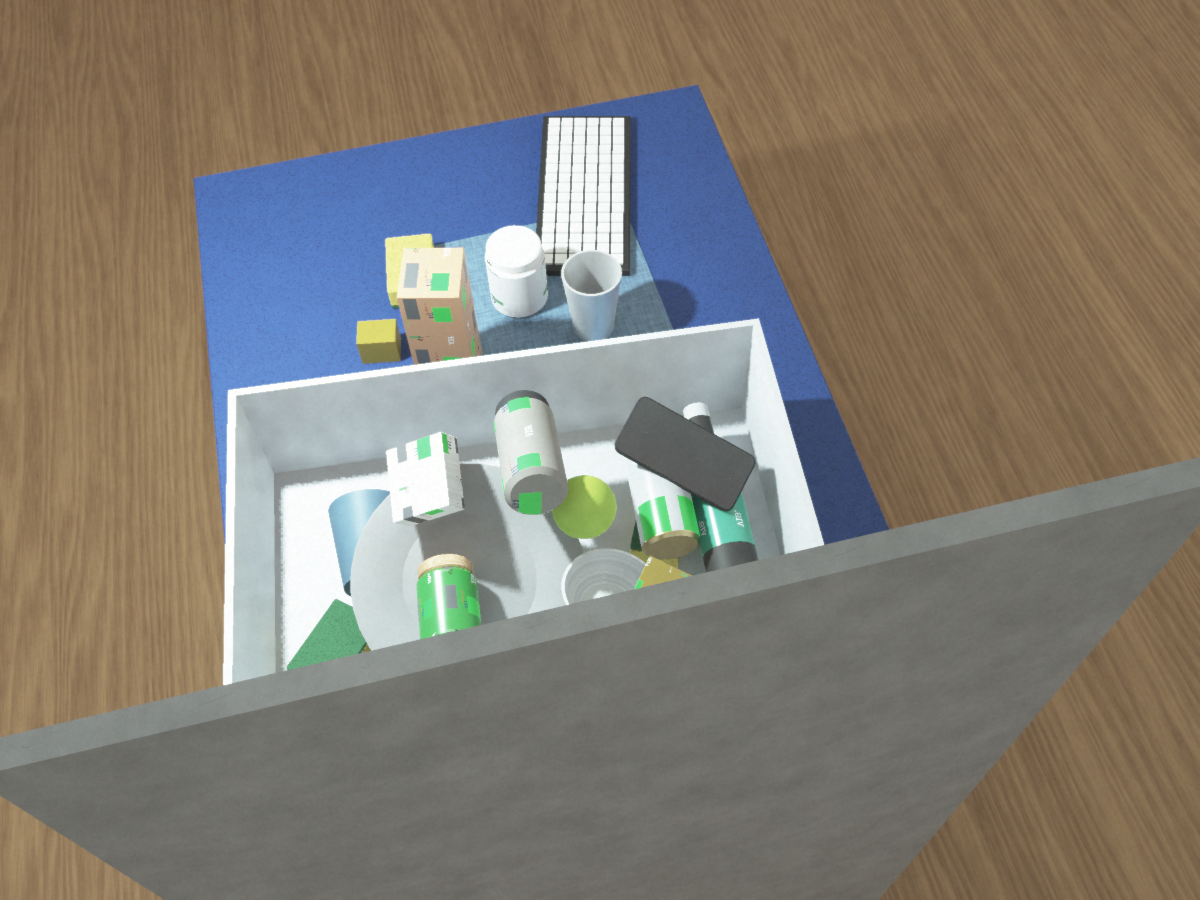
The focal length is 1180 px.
> Which of the two, the keyboard at <584, 188> or the jar at <446, 595>, is further from the camera?
the keyboard
> Is the box at <425, 479> more distant from the camera than 200 cm?
no
> What's the camera depth reading for the spot at <389, 250>, in centimeters?
159 cm
> Along the viewing direction, how far away is the spot at <363, 452>, in centimeters?
144 cm
> How far into the scene is the phone at <685, 454>, counting from the camera, in centimeters?
131 cm
> Which is the more faraway one, the spot at <320, 422> or the spot at <203, 498>?
the spot at <203, 498>
